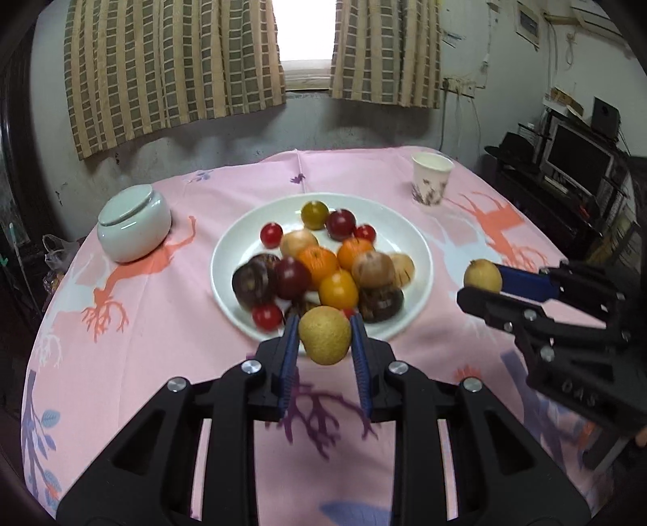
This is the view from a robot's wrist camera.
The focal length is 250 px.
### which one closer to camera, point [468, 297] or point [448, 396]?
Point [448, 396]

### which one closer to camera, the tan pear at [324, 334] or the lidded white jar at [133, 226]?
The tan pear

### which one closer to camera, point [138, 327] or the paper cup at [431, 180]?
Point [138, 327]

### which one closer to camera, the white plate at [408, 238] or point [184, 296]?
Point [184, 296]

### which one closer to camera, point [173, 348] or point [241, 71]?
Point [173, 348]

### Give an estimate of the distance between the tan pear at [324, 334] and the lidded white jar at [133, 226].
13.1in

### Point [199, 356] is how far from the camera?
8.2in

